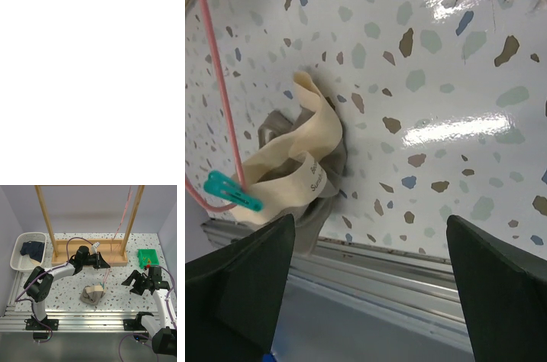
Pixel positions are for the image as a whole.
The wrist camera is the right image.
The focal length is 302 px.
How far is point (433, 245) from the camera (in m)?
0.305
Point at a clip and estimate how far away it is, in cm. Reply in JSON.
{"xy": [233, 193], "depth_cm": 23.4}
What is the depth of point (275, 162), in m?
0.288
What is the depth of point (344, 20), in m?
0.251
